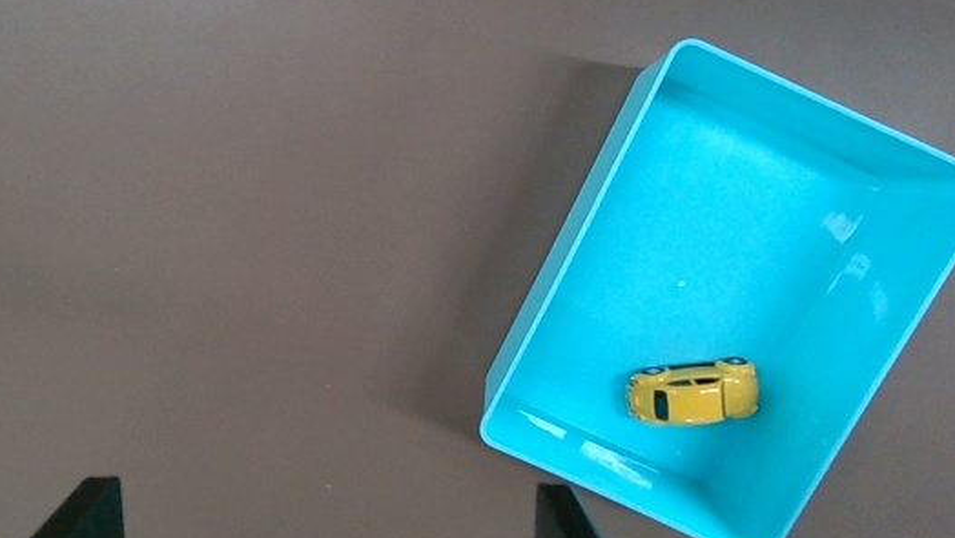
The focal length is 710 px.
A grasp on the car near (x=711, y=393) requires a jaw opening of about 5 centimeters.
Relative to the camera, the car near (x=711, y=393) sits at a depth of 57 centimeters.
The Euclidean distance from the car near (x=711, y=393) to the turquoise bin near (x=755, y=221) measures 15 centimeters.
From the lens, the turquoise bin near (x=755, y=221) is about 59 centimeters away.
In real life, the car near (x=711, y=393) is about 10 centimeters long.
